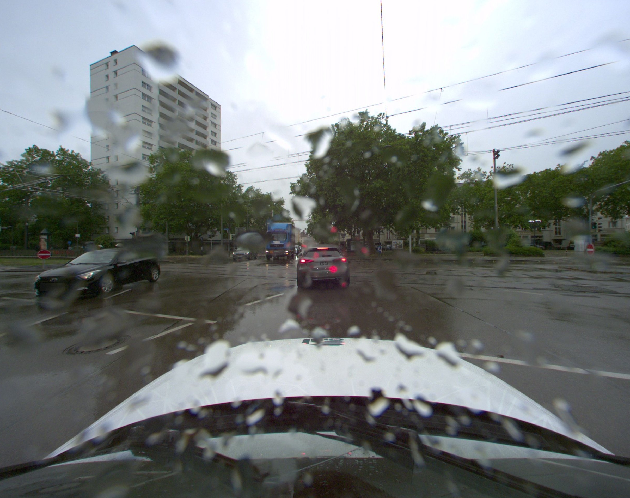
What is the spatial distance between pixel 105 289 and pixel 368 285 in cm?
856

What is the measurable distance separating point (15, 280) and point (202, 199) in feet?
105

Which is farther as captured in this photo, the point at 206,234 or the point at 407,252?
the point at 206,234

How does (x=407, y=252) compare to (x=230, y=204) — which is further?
(x=230, y=204)

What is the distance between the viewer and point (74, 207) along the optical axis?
52387 mm

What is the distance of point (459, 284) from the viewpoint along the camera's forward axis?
8.47 metres

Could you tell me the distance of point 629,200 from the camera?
40235mm

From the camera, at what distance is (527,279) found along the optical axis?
367 inches

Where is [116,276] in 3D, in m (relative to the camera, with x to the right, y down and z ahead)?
(-6.67, 0.90, 8.68)

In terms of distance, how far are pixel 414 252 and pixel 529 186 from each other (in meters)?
34.3

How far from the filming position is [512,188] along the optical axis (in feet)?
152

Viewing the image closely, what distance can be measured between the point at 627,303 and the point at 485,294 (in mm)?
2623

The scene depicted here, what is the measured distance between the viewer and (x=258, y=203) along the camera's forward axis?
70329 millimetres

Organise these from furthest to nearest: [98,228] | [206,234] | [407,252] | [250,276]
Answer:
[206,234] → [98,228] → [407,252] → [250,276]

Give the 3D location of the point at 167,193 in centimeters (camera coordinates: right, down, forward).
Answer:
(-2478, -920, 4291)

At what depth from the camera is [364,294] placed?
24.3 ft

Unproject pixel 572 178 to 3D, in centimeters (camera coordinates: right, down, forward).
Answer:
(4654, -1254, 4443)

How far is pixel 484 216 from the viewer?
49.7 metres

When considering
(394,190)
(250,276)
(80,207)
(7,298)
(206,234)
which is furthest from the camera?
(206,234)

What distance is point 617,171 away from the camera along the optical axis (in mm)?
40108

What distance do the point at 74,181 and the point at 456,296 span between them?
6946cm

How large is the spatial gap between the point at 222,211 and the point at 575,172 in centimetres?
6710

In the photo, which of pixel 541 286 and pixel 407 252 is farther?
pixel 407 252
